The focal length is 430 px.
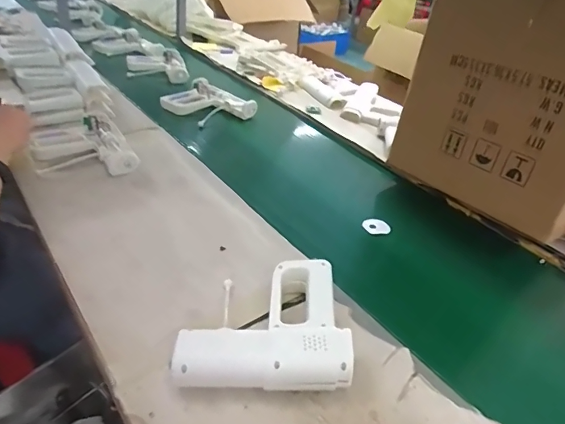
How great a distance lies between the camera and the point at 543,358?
83.0cm

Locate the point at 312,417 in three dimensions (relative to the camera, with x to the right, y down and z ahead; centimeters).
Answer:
(3.5, 23.7, 50.0)

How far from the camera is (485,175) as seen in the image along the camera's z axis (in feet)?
2.664

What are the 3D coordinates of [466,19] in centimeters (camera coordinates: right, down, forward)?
(32.7, -34.2, 77.2)

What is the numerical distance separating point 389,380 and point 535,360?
45.7 centimetres

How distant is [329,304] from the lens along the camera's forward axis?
1.855 feet

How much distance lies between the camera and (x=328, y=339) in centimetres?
51.8

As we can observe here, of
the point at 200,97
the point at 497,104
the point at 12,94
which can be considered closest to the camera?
the point at 497,104

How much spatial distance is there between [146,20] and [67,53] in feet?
3.687

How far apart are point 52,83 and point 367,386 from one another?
1111 millimetres

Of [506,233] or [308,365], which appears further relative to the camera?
[506,233]

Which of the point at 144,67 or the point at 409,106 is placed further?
the point at 144,67

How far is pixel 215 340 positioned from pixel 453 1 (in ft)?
2.313

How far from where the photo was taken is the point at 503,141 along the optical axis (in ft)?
2.556

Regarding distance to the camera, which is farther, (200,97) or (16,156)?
(200,97)

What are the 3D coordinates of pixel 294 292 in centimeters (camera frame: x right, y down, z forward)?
(1.8, 12.0, 64.6)

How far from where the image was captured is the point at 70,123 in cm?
111.6

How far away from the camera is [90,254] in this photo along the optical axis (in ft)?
2.383

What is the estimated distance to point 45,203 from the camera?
0.858 m

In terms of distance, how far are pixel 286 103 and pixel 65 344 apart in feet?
3.041

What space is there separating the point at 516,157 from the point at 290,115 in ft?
2.612

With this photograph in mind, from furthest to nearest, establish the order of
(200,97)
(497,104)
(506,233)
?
(200,97) > (506,233) > (497,104)

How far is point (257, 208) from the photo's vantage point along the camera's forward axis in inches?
52.70
